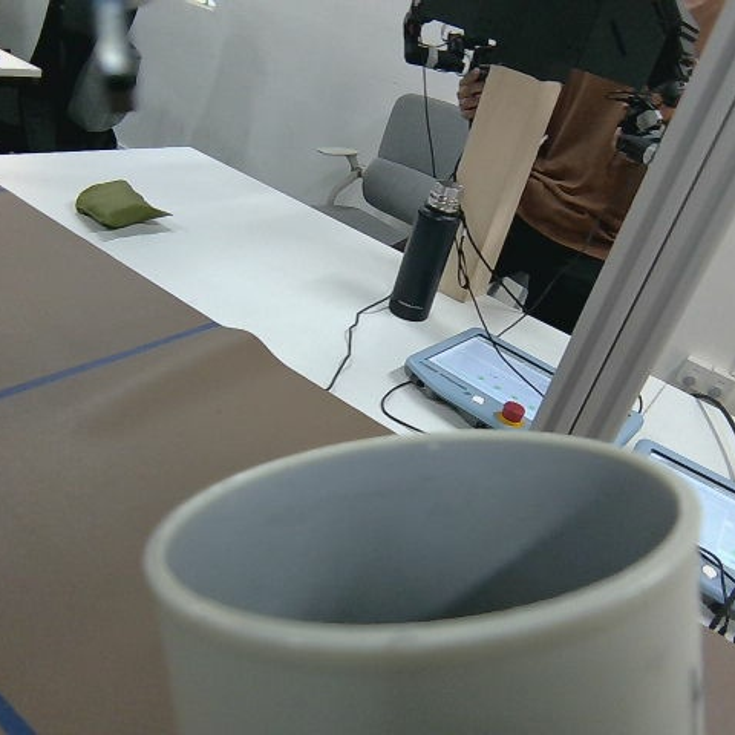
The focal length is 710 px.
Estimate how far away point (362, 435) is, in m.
0.672
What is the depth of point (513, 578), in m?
0.146
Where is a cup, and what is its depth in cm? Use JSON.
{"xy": [489, 582], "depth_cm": 14.8}
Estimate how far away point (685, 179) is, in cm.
45.9
